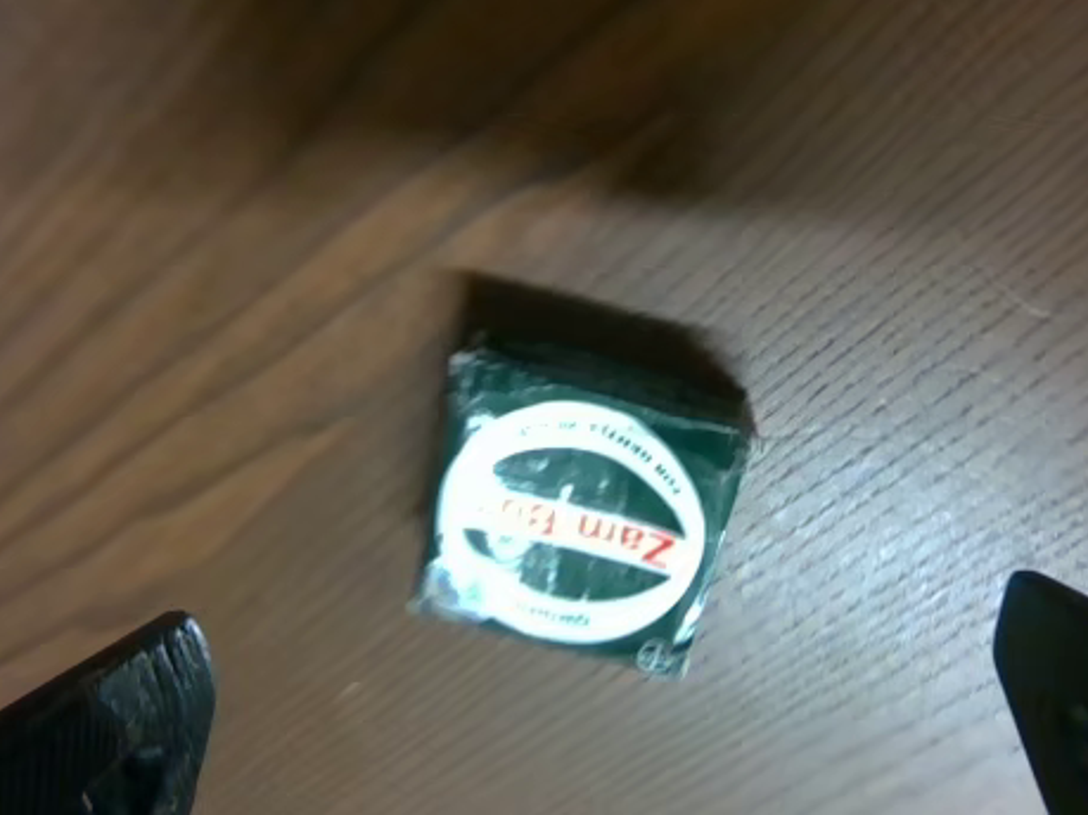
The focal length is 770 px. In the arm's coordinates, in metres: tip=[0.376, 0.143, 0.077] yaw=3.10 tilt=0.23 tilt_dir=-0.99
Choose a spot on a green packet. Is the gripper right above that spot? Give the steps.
Green packet: at (593, 451)
Where the gripper would land: (626, 482)
Gap right in the image ~ -0.006 m
Gap up in the image ~ 0.007 m
Image right, in the arm's axes = (cos(yaw), sin(yaw)) = (cos(3.10), sin(3.10)) = (-0.999, 0.042)
Image up, in the arm's axes = (-sin(yaw), cos(yaw)) = (-0.042, -0.999)
Move = gap right * image right + gap up * image up = -0.006 * (-0.999, 0.042) + 0.007 * (-0.042, -0.999) = (0.006, -0.007) m
Target = tip + move = (0.376, 0.143) + (0.006, -0.007) = (0.382, 0.136) m
Length of the move = sqrt(0.006**2 + (-0.007)**2) = 0.009 m
Lined up (within 0.02 m)? 0.009 < 0.02, so yes
